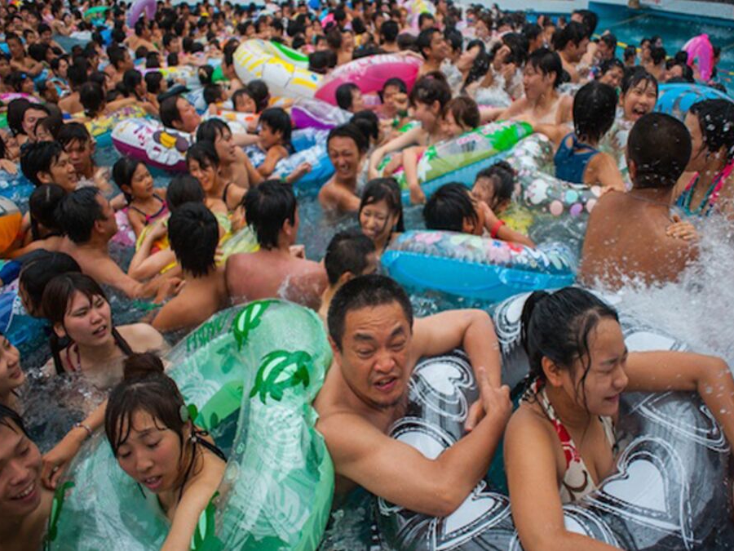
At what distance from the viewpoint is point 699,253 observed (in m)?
3.11

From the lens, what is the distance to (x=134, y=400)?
2172mm

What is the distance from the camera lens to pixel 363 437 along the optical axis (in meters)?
2.32

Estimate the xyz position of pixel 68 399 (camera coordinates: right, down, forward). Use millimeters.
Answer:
(-1673, 696, 3507)

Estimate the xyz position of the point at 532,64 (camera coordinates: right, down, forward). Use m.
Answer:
(1.58, -2.00, 5.69)

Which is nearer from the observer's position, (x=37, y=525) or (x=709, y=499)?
(x=709, y=499)

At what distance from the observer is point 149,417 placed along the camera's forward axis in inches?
85.5

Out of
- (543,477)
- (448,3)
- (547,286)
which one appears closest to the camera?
(543,477)

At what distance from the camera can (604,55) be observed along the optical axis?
9.04 metres

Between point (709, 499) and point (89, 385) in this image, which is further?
point (89, 385)

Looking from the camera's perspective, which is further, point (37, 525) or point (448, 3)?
point (448, 3)

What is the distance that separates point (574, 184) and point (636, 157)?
170cm

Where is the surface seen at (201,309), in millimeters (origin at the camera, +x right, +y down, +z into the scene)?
(-1038, 215, 3877)

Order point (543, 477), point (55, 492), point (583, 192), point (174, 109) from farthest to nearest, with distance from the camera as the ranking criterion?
1. point (174, 109)
2. point (583, 192)
3. point (55, 492)
4. point (543, 477)

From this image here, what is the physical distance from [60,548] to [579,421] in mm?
2020

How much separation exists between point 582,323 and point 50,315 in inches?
105

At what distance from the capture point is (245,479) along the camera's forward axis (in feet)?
7.22

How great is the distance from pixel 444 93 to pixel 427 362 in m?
3.73

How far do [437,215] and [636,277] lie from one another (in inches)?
57.4

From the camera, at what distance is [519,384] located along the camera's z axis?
266cm

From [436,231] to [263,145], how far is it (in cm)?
334

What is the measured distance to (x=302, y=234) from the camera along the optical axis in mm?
5659

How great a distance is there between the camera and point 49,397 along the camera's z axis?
140 inches
